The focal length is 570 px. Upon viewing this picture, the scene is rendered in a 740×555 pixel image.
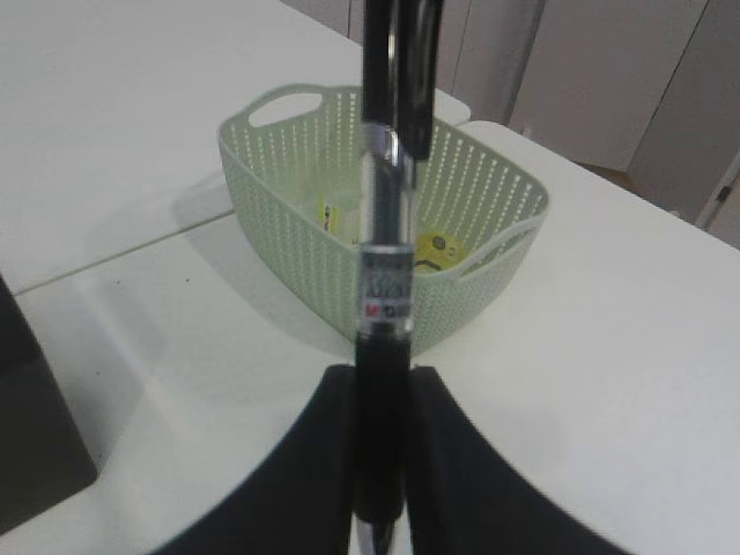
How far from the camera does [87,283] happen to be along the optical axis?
15.42 inches

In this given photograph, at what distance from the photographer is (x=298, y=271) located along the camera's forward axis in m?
0.357

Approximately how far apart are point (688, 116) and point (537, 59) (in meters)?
0.456

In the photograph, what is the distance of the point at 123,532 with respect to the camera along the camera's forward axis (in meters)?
0.275

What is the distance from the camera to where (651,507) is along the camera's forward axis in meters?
0.310

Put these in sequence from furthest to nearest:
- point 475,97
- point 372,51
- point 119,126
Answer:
point 475,97 > point 119,126 > point 372,51

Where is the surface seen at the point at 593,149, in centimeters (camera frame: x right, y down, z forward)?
(72.8, -35.8, 186.6)

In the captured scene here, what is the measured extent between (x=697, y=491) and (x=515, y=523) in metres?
0.317

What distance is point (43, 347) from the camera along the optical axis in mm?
350

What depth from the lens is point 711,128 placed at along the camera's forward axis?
145.4 centimetres

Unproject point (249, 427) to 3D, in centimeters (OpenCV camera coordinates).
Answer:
(-6.8, 9.5, 32.2)

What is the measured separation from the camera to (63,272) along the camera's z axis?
0.398 m

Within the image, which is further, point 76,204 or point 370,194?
point 76,204

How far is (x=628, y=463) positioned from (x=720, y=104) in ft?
4.613

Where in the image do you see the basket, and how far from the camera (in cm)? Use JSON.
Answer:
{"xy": [289, 236], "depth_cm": 34.0}

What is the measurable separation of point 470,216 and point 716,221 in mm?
1305

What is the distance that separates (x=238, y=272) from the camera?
1.359 feet

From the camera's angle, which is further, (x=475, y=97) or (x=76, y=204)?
(x=475, y=97)
